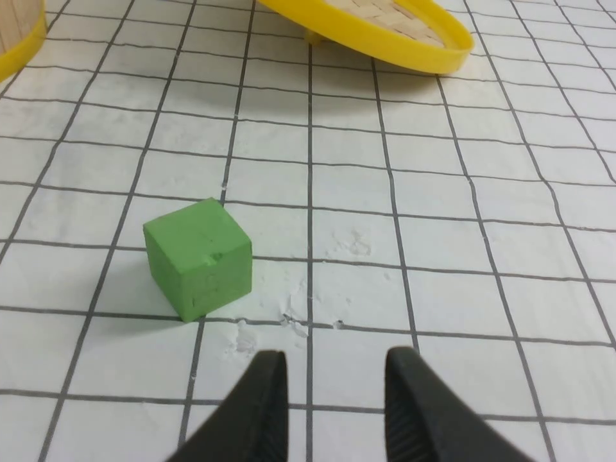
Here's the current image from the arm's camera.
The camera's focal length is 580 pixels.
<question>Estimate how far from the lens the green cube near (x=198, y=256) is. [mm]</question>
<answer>236 millimetres</answer>
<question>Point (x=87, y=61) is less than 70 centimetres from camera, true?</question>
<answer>yes</answer>
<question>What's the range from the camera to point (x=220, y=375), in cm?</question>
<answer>23.7 centimetres</answer>
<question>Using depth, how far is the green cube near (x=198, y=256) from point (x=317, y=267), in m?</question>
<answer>0.071 metres</answer>
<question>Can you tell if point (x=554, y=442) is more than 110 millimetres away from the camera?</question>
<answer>yes</answer>
